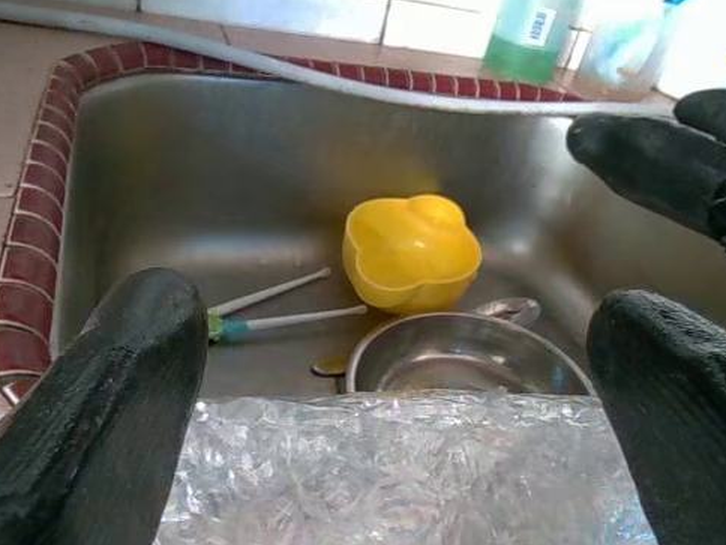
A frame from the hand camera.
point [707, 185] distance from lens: 20.3 cm.
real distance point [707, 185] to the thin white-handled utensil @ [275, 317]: 30.4 cm.
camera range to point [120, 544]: 6.7 cm.
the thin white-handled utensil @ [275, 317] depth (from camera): 44.0 cm.
